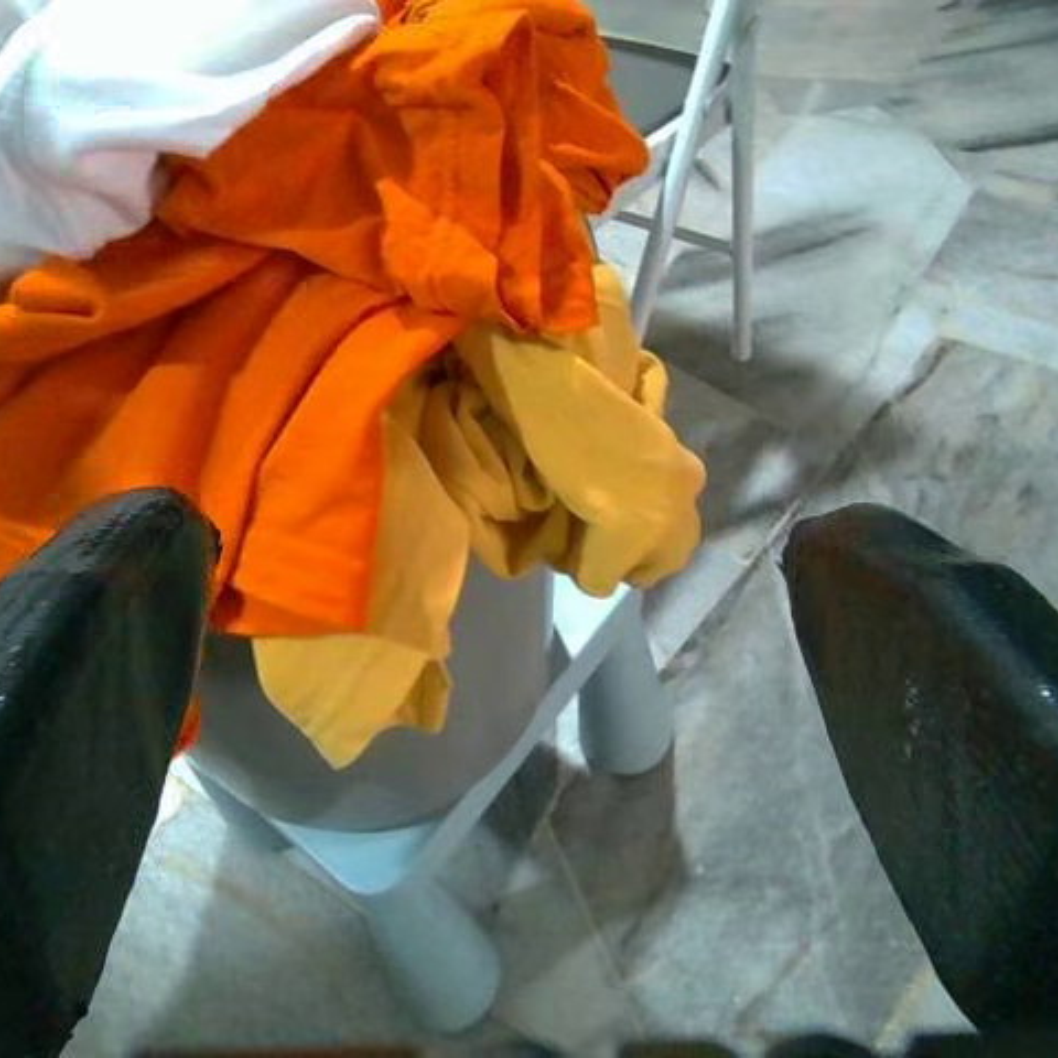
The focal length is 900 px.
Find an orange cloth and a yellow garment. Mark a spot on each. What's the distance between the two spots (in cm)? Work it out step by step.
Orange cloth: pixel (225, 358), depth ≈ 27.4 cm
Yellow garment: pixel (534, 450), depth ≈ 27.8 cm
Offset across the image ≈ 9.9 cm
Depth offset = 27.8 - 27.4 = 0.4 cm
Total distance = sqrt(offset across the image^2 + depth offset^2) = sqrt(9.9^2 + 0.4^2) = 9.9 cm
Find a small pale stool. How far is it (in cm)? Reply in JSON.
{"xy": [441, 957], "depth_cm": 64.2}
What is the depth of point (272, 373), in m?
0.26
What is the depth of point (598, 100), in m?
0.32
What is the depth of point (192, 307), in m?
0.28
